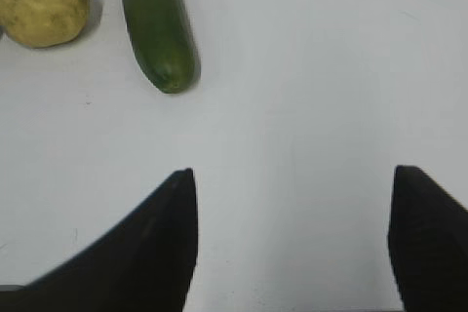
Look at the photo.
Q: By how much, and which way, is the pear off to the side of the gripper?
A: 7.7 in to the left
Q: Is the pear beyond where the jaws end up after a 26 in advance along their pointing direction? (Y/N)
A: N
